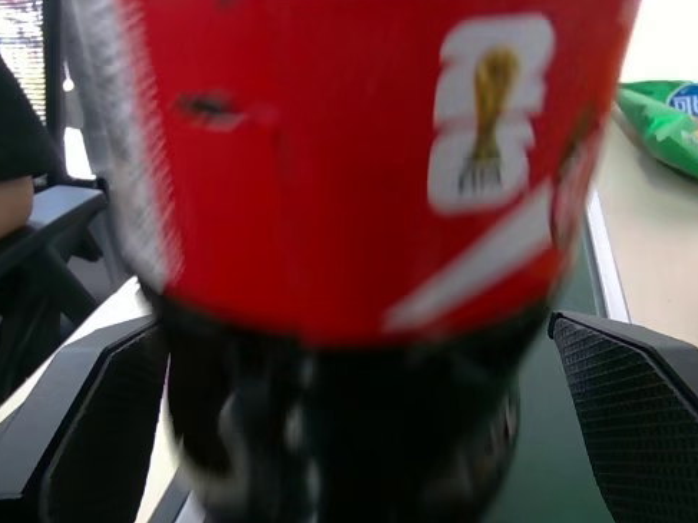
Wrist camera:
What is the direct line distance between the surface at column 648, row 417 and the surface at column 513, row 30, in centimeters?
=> 5.2 cm
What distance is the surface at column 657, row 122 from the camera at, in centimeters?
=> 41.8 cm
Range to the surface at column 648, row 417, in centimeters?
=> 7.4 cm
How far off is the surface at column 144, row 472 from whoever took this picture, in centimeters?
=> 7.7 cm
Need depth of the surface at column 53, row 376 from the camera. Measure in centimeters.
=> 6.7 cm
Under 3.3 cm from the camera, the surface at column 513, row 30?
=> No
